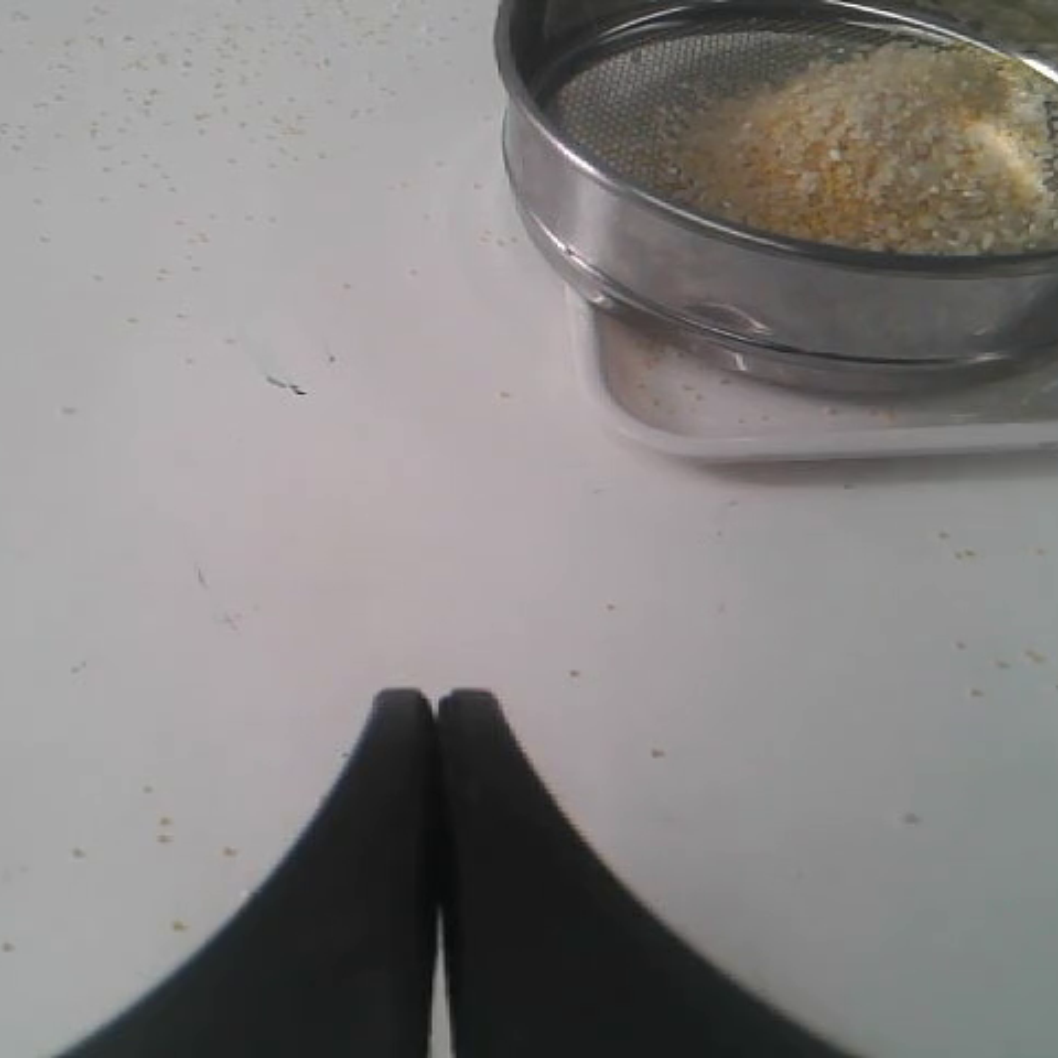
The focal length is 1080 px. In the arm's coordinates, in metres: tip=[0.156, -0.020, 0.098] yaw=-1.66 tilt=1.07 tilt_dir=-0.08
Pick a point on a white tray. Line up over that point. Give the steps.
White tray: pixel (664, 397)
Going straight down, the gripper lands at: (434, 1037)
Gap right in the picture ≈ 0.067 m
Gap up in the picture ≈ 0.164 m
Picture right, in the arm's axes = (cos(yaw), sin(yaw)) = (cos(-1.66), sin(-1.66)) = (-0.089, -0.996)
Picture up, in the arm's axes = (-sin(yaw), cos(yaw)) = (0.996, -0.089)
Move = gap right × picture right + gap up × picture up = 0.067 × (-0.089, -0.996) + 0.164 × (0.996, -0.089) = (0.157, -0.081) m
New position = tip + move = (0.156, -0.020) + (0.157, -0.081) = (0.313, -0.101) m
Length of the move = √(0.157² + (-0.081)²) = 0.177 m
Lined up before moving (within 0.02 m)? 0.177 ≥ 0.02, so no
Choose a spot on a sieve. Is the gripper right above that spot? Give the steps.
Sieve: pixel (609, 78)
Going straight down, the gripper lands at: (434, 1037)
Gap right in the picture ≈ 0.063 m
Gap up in the picture ≈ 0.302 m
Picture right, in the arm's axes = (cos(yaw), sin(yaw)) = (cos(-1.66), sin(-1.66)) = (-0.089, -0.996)
Picture up, in the arm's axes = (-sin(yaw), cos(yaw)) = (0.996, -0.089)
Move = gap right × picture right + gap up × picture up = 0.063 × (-0.089, -0.996) + 0.302 × (0.996, -0.089) = (0.295, -0.090) m
New position = tip + move = (0.156, -0.020) + (0.295, -0.090) = (0.451, -0.110) m
Length of the move = √(0.295² + (-0.090)²) = 0.308 m
Lined up (within 0.02 m)? 0.308 ≥ 0.02, so no
